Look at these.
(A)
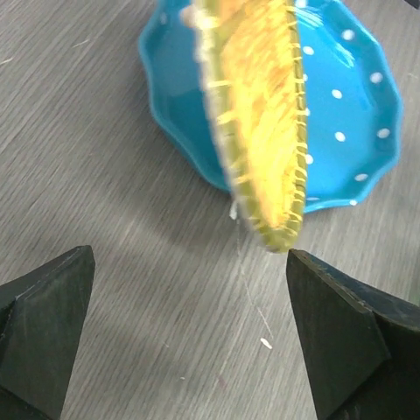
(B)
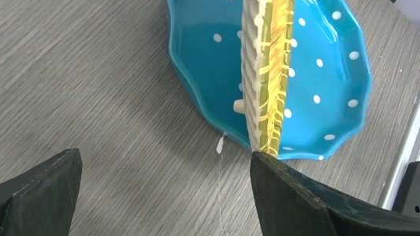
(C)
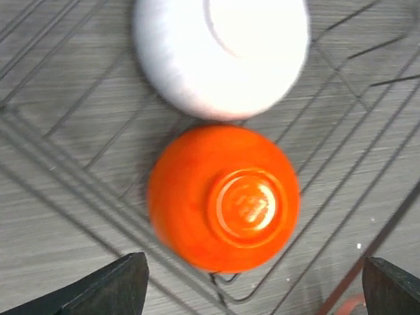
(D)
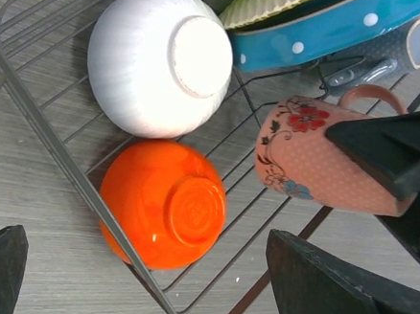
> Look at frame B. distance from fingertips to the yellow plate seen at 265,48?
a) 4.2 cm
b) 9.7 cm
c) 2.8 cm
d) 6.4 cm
d
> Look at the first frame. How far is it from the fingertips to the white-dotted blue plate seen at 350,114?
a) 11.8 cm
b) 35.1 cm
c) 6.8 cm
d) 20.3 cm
d
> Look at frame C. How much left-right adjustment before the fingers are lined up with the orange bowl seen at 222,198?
1.9 cm to the left
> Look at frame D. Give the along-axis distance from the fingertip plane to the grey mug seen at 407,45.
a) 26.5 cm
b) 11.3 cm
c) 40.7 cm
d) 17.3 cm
a
